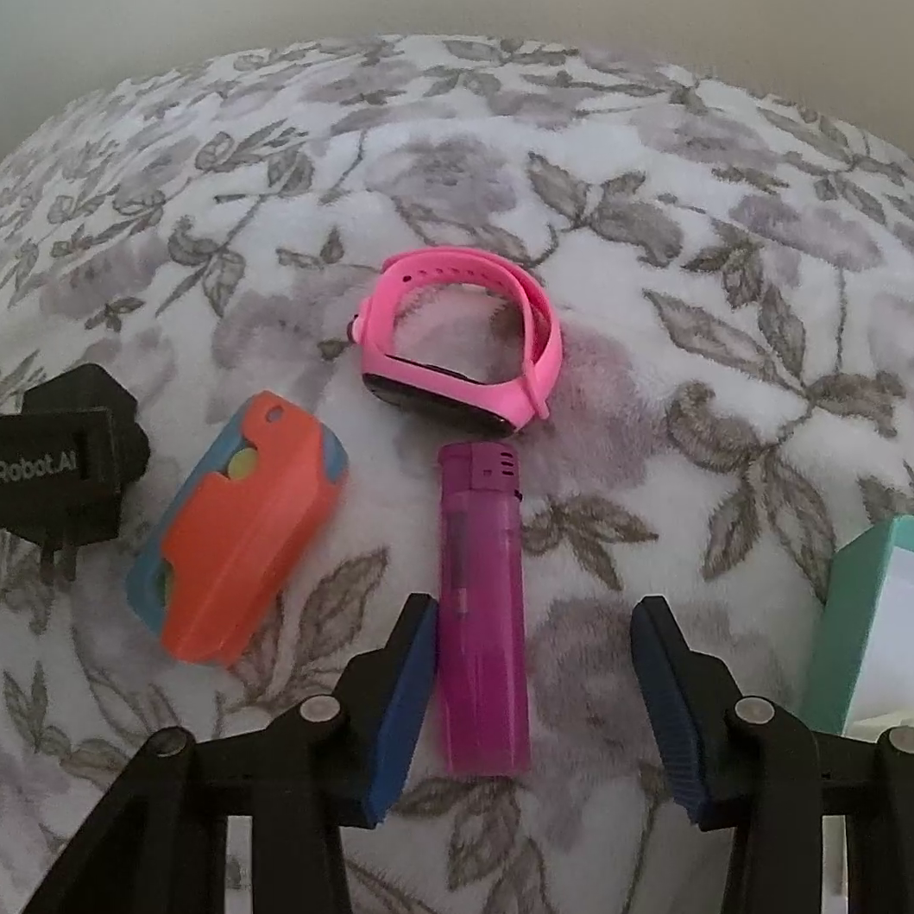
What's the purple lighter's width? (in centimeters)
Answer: 1.9 cm
